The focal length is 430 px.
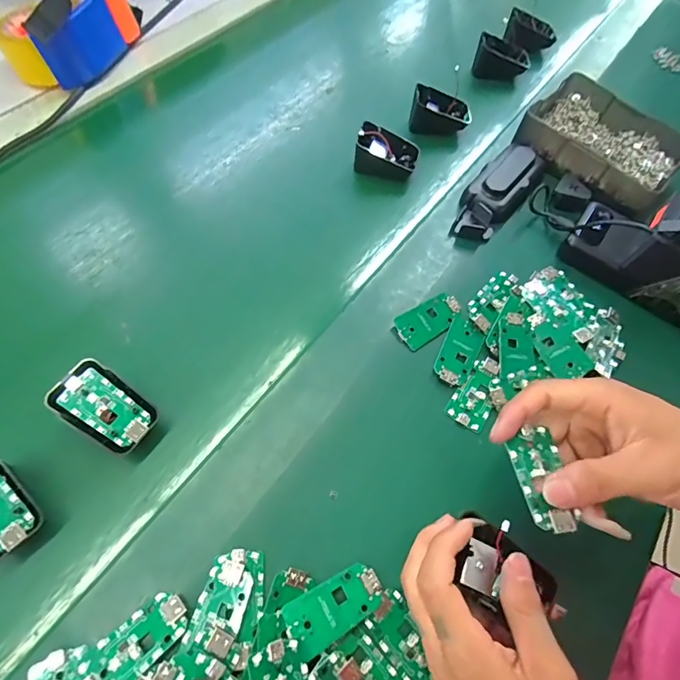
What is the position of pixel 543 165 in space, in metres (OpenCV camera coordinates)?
(0.221, -0.190, 0.473)

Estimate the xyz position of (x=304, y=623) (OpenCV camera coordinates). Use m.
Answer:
(-0.022, 0.174, 0.266)

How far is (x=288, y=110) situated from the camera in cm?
52.6

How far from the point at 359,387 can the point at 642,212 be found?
0.348 meters

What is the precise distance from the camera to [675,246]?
361 millimetres

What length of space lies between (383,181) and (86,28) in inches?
15.44

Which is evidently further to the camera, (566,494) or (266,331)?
(266,331)

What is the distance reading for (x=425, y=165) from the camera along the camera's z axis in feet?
1.626

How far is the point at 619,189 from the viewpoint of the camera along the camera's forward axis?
0.449 metres

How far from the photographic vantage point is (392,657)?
0.272 metres

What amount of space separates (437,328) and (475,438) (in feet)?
0.324

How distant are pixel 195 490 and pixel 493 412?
0.773 feet

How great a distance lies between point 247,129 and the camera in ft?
1.644

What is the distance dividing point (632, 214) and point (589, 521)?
341mm

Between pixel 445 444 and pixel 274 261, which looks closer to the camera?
pixel 445 444

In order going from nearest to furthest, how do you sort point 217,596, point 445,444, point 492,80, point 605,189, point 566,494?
point 566,494, point 217,596, point 445,444, point 605,189, point 492,80

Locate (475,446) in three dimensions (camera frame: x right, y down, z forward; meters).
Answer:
(0.107, 0.085, 0.344)

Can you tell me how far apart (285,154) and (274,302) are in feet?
0.565

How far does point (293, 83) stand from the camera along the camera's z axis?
21.83 inches

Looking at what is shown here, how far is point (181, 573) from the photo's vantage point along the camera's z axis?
0.285m

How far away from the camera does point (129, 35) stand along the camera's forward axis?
54.6 centimetres

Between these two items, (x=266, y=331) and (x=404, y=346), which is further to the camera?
(x=266, y=331)

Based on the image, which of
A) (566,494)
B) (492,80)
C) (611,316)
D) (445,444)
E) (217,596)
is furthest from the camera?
(492,80)
